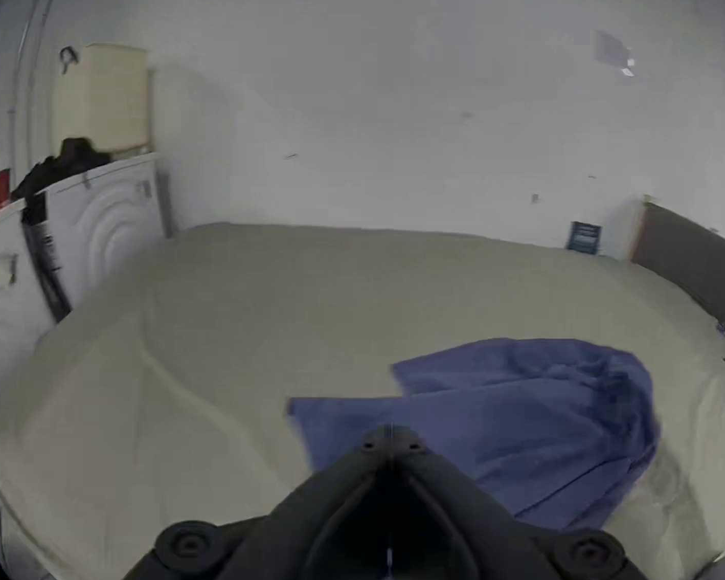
### Tell me the distance between the camera and the spot at (551, 237). (Unit: mm)
1074 mm.

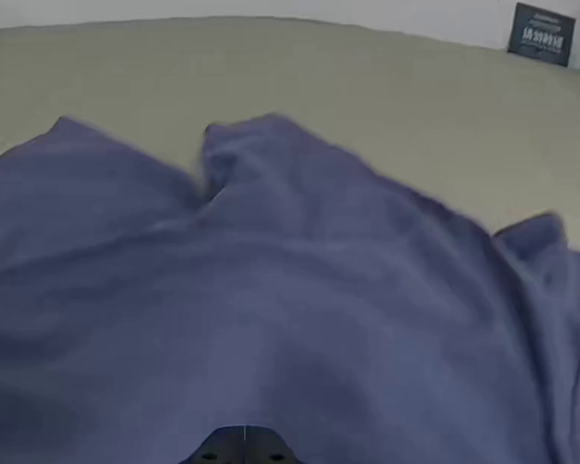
### Tell me the distance between the camera and the spot at (346, 40). (Unit: mm)
773 mm.

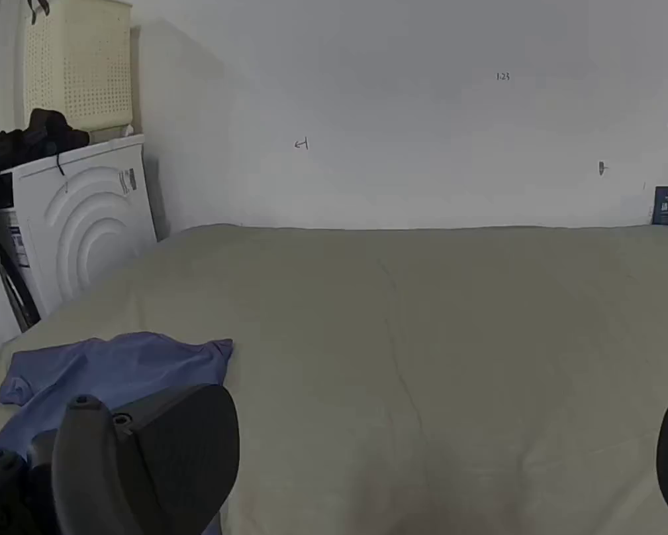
### Tell me the distance between the camera and the spot at (466, 32). (Unit: mm)
906 mm.

